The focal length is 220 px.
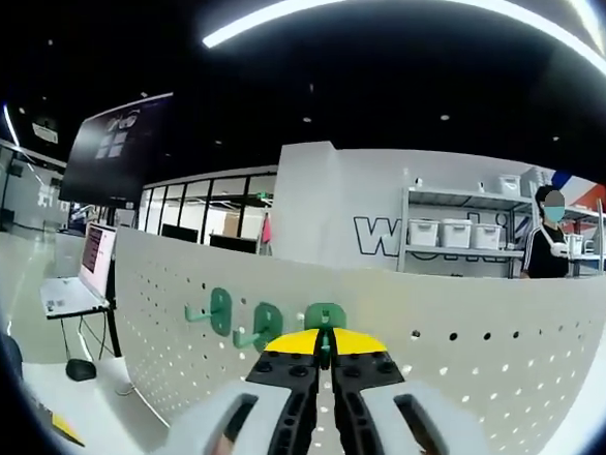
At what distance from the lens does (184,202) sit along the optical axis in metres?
4.58

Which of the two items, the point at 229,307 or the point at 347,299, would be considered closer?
the point at 347,299

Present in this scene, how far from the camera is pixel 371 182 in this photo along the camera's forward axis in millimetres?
2612

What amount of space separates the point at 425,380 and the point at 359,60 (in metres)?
2.31

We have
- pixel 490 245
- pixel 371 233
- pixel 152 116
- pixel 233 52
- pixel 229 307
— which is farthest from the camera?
pixel 371 233

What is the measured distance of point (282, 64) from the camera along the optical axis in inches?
71.15

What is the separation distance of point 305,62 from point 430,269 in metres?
2.60

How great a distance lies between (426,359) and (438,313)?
33 mm

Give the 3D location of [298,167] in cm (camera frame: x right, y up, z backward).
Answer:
(-7.0, 82.2, -290.3)

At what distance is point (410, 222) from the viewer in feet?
6.10

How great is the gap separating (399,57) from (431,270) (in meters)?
2.26

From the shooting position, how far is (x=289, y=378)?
0.06 metres

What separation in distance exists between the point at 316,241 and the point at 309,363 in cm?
256.3

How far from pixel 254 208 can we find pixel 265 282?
383.3 cm

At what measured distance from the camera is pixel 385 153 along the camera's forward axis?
102.92 inches

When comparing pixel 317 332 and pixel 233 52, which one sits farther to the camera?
pixel 233 52

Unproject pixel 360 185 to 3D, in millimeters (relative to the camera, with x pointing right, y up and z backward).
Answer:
(720, 531, -2662)

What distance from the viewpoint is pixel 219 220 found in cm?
418.9

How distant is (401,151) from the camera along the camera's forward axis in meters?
2.53

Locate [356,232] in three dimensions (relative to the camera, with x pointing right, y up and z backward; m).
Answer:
(0.640, -0.057, -2.581)

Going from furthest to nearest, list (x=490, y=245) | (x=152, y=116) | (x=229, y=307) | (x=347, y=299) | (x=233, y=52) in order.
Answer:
(x=233, y=52)
(x=490, y=245)
(x=152, y=116)
(x=229, y=307)
(x=347, y=299)

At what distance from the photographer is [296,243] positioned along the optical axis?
270.4 cm

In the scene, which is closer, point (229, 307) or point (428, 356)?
point (428, 356)
